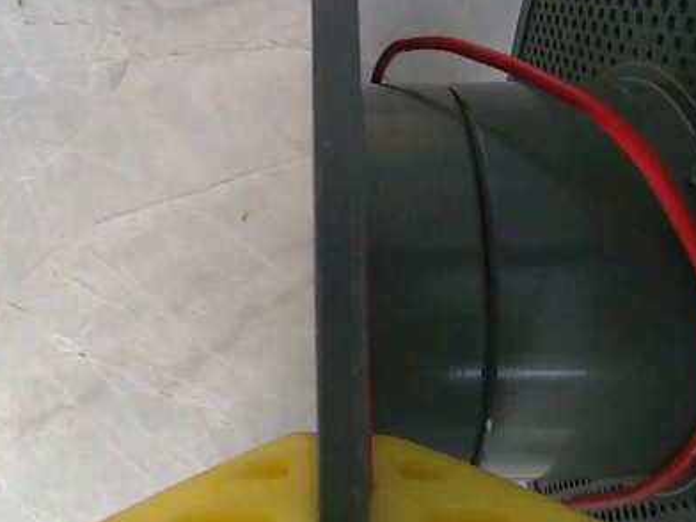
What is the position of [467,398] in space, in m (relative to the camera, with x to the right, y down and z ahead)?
(0.019, 0.021, 0.111)

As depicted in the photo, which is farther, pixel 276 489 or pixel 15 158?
pixel 15 158

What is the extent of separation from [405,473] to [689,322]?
0.059 m

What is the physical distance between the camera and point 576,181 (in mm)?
116

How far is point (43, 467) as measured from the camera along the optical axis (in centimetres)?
25.2

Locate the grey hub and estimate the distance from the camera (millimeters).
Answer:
[561,265], 112 millimeters

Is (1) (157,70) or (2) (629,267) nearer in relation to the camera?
(2) (629,267)

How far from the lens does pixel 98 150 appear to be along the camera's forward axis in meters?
0.239

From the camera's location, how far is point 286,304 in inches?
10.03

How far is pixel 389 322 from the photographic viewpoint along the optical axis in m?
0.110

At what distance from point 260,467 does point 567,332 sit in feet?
0.180

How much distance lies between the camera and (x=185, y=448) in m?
0.257

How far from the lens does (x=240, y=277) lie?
0.251 m

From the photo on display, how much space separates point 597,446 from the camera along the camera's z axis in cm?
11.9

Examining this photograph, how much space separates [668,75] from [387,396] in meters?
0.076

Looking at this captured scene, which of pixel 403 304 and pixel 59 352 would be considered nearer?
pixel 403 304

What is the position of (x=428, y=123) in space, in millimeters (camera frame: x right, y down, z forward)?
(14, -25, 123)

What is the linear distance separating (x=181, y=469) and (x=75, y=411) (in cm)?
4.4
